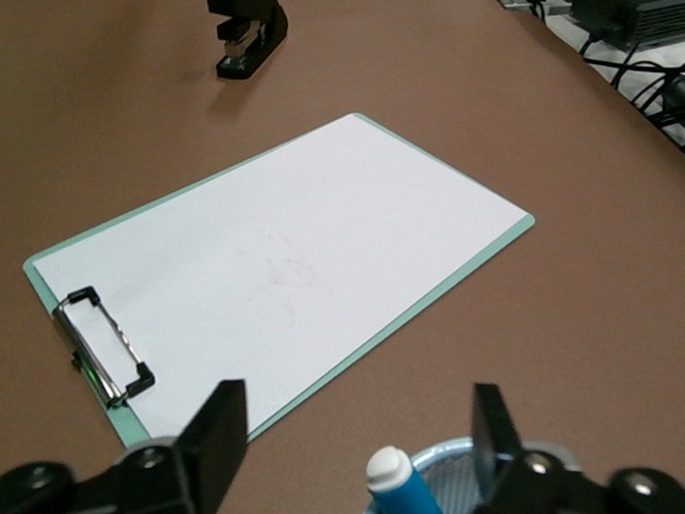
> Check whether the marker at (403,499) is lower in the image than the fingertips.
yes
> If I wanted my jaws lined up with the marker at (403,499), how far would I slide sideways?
12 millimetres right
